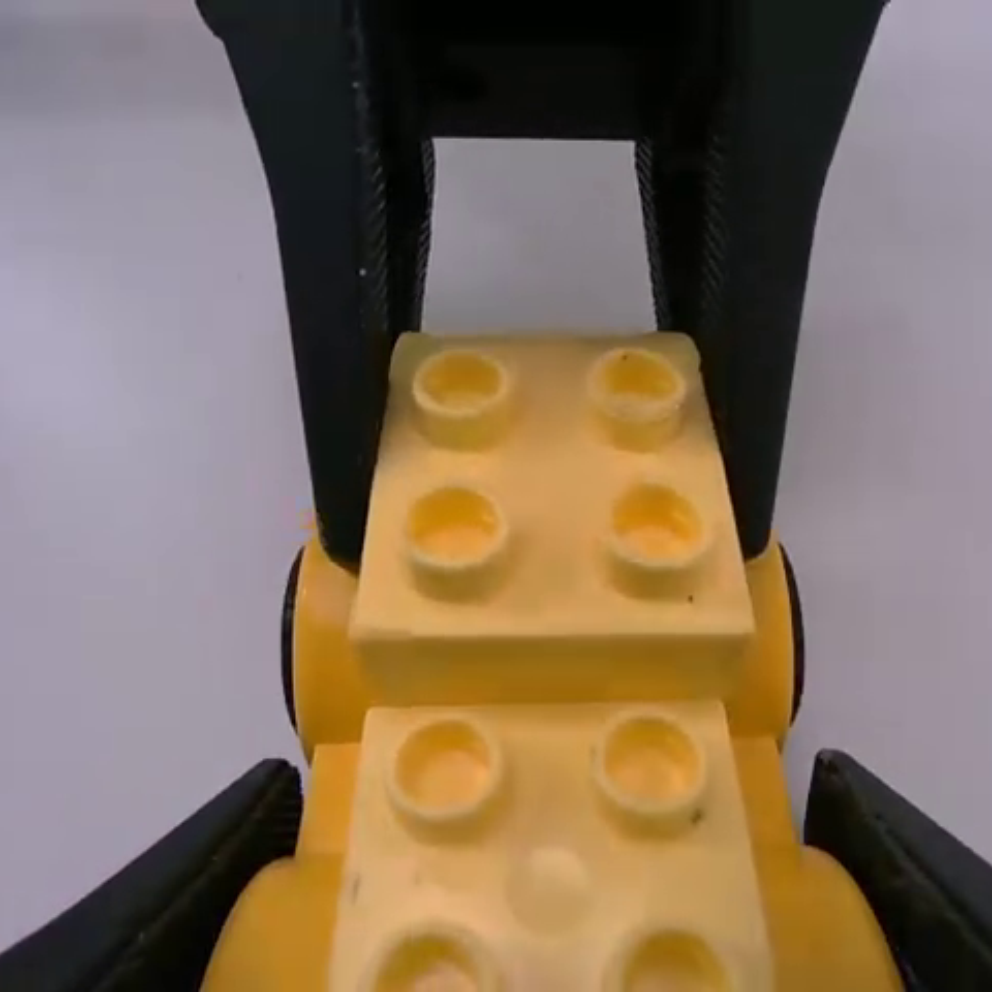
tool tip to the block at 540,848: 3.4 centimetres
